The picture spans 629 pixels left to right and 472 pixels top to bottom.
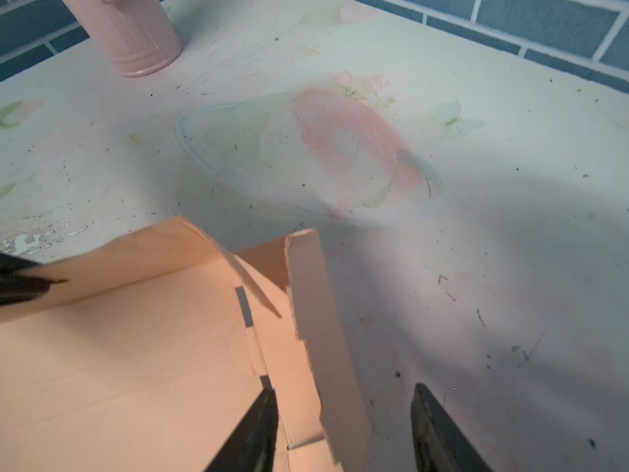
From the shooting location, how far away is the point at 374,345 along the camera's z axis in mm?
157

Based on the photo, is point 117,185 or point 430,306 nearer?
point 430,306

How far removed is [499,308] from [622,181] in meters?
0.143

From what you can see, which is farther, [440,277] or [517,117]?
[517,117]

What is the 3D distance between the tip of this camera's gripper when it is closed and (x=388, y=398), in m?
0.067

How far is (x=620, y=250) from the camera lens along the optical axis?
0.510 ft

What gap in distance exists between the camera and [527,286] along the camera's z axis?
0.156 meters

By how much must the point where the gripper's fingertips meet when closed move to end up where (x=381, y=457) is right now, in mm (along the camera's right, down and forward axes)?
(26, 52, 37)

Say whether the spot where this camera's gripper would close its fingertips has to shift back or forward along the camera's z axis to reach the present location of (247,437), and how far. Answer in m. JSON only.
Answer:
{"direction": "back", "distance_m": 0.021}

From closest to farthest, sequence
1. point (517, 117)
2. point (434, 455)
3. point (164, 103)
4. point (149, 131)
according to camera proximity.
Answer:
point (434, 455) → point (517, 117) → point (149, 131) → point (164, 103)

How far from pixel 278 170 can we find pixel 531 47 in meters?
0.290

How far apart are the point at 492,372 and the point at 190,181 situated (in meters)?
0.271

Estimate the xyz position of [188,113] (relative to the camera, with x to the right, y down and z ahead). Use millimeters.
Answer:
(-137, -126, 314)

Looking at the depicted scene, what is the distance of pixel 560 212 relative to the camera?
17.6 cm

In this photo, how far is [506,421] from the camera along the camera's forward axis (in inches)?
4.95

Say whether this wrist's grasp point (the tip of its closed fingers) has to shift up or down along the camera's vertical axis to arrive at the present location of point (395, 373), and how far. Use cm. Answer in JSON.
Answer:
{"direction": "down", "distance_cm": 2.0}

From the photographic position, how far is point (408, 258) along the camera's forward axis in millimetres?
181

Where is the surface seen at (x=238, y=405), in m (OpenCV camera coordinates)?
(-0.040, 0.086, 0.145)

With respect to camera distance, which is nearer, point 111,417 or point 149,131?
point 111,417

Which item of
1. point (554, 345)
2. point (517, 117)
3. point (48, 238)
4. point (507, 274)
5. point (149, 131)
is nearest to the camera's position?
point (554, 345)

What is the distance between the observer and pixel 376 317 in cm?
16.5

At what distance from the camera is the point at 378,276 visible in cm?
17.8

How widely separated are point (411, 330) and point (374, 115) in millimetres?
194

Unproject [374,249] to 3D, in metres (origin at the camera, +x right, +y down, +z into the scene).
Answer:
(0.045, 0.010, 0.189)

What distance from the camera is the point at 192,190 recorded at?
9.93 inches

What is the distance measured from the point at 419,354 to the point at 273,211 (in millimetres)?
146

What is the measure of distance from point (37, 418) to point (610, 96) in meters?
0.465
